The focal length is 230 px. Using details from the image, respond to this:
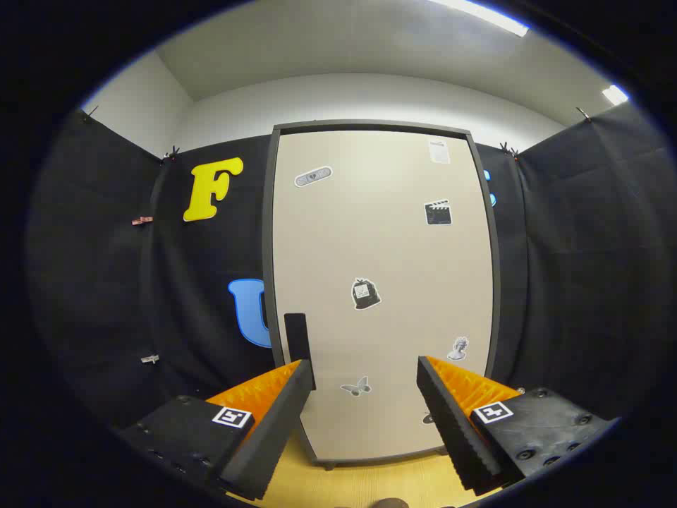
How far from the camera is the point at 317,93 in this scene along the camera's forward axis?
93.3 cm

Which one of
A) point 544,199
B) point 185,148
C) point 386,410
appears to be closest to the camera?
point 386,410

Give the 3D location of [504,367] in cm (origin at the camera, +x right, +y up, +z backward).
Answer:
(77.2, -61.8, -75.0)

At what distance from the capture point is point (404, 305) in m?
0.325

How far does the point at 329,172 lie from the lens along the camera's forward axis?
35.3cm

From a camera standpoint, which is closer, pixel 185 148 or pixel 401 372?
pixel 401 372

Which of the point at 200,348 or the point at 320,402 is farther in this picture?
the point at 200,348

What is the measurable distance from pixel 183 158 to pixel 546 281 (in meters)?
1.757

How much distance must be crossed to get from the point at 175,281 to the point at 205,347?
0.319m

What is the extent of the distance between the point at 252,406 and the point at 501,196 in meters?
1.139

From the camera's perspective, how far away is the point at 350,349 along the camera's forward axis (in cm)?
31.8

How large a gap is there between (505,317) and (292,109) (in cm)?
149.2

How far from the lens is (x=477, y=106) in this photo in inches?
36.40

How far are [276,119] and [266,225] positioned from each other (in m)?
0.900

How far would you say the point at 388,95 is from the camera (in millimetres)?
945

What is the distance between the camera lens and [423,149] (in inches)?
14.09

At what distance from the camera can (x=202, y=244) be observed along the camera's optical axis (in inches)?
31.06

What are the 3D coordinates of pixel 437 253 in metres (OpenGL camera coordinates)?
(0.152, 0.002, -0.333)

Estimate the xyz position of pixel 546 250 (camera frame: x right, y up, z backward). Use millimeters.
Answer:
(867, 32, -681)

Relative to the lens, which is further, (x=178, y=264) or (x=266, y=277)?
(x=178, y=264)

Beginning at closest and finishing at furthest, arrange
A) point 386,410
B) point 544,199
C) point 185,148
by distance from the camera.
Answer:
point 386,410 → point 544,199 → point 185,148

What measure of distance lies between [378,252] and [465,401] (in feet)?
0.893

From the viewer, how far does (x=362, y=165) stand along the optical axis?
355 millimetres
